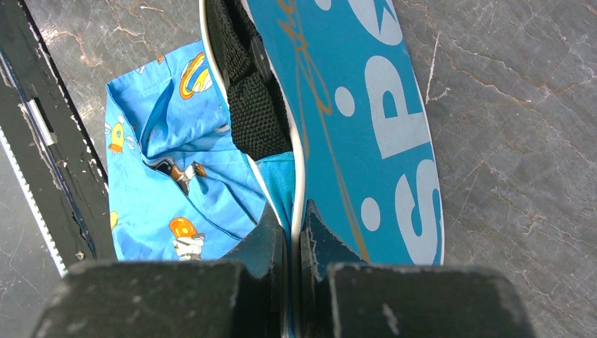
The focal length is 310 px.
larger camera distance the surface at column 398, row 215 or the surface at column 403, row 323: the surface at column 398, row 215
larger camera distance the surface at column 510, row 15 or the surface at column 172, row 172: the surface at column 172, row 172
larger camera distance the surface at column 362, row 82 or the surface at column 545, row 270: the surface at column 545, row 270
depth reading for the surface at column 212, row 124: 31.8 cm
